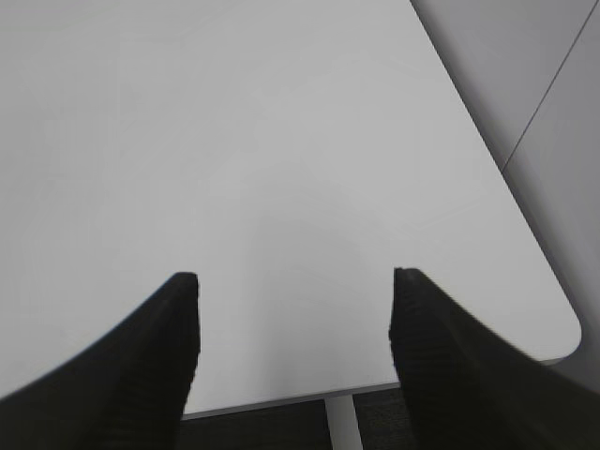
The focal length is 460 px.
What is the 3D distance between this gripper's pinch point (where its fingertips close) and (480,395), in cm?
5.9

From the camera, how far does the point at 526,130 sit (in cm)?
45.6

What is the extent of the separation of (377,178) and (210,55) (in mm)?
260

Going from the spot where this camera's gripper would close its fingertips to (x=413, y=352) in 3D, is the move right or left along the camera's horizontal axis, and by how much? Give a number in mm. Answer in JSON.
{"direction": "right", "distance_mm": 26}

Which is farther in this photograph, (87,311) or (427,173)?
(427,173)

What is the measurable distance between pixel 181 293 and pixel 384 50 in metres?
0.534

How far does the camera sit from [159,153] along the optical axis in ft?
1.513

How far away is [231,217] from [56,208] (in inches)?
6.17

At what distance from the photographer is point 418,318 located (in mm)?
99

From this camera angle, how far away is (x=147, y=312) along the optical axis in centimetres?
9.4

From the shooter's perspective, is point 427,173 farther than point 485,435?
Yes

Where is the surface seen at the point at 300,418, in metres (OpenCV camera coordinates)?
(-0.004, 0.515, 1.130)

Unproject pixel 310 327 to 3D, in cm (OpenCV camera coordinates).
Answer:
(0.7, 9.4, 36.1)

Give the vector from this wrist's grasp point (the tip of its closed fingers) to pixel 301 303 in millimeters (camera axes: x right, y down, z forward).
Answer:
(1, 52, 252)

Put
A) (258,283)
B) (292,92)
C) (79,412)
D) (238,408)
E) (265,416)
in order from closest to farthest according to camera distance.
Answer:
1. (79,412)
2. (238,408)
3. (258,283)
4. (292,92)
5. (265,416)

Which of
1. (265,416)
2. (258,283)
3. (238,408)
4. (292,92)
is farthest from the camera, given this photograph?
(265,416)

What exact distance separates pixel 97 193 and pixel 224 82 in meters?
0.192

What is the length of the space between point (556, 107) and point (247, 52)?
0.343 metres

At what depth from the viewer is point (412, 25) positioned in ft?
1.993

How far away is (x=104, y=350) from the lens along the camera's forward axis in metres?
0.082

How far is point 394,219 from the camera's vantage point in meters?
0.423

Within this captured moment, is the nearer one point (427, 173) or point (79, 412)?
point (79, 412)

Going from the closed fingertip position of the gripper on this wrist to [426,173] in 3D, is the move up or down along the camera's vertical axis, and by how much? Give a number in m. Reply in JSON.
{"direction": "up", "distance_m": 0.059}

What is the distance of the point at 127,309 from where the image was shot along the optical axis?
14.38 inches

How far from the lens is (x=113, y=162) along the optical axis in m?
0.452

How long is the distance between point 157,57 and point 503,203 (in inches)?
16.36

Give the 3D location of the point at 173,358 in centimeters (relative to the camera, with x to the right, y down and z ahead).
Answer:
(-2.7, 3.2, 9.7)
